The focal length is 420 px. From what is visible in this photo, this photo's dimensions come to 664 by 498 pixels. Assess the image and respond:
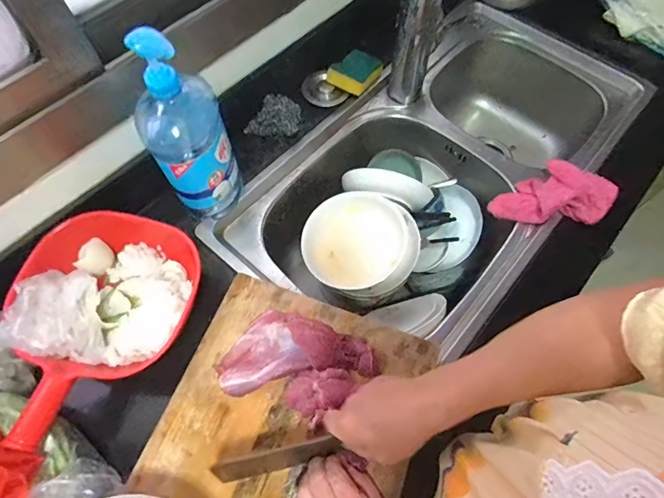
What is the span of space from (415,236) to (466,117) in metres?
0.448

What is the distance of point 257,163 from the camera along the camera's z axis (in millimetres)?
696

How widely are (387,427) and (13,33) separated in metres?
0.523

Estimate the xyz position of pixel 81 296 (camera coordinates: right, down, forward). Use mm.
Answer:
(-301, 58, 513)

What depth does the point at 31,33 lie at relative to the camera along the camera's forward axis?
1.400ft

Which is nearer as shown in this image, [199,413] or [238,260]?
[199,413]

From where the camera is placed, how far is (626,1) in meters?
0.788

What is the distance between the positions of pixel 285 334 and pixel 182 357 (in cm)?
22.9

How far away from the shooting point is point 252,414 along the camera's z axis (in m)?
0.509

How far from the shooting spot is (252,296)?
572mm

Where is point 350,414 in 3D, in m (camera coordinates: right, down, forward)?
(0.018, 0.163, 0.416)

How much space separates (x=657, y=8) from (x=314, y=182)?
2.369 feet

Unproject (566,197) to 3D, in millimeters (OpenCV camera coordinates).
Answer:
(352, -77, 620)

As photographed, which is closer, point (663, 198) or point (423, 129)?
point (423, 129)

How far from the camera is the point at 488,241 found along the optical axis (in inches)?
28.96

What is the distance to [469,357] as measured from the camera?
387 millimetres

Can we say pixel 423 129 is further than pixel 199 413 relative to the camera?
Yes

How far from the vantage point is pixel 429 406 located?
37.9 centimetres

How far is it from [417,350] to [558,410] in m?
0.246

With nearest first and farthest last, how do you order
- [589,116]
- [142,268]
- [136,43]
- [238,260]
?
[136,43] → [142,268] → [238,260] → [589,116]

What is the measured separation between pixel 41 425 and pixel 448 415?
42.1cm

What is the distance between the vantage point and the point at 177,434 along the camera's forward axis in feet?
1.639

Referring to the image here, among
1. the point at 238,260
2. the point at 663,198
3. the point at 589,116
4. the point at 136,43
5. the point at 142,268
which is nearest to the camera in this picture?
the point at 136,43
